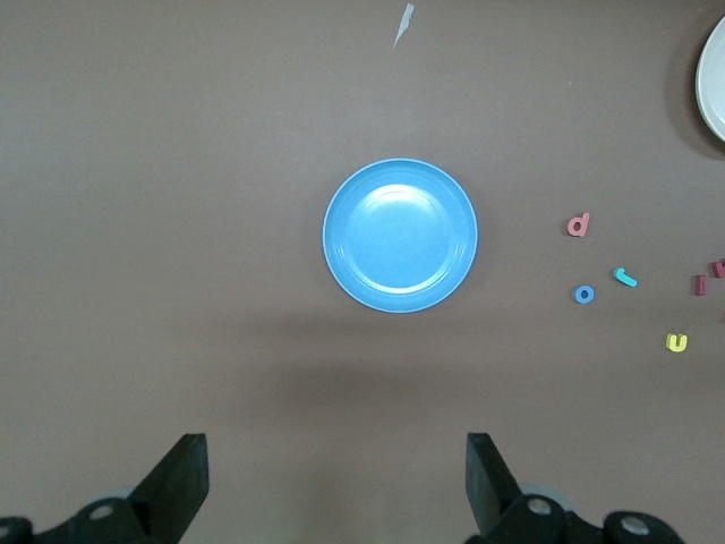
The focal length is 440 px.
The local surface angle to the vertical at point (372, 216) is 89 deg.
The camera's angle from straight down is 7 deg.
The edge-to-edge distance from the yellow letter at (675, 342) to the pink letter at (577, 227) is 19 centimetres.
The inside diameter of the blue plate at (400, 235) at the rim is 19 centimetres.
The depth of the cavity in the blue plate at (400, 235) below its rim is 2 centimetres.
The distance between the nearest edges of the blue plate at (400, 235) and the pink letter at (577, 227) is 13 centimetres.
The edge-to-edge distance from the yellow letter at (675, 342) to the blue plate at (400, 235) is 30 centimetres.
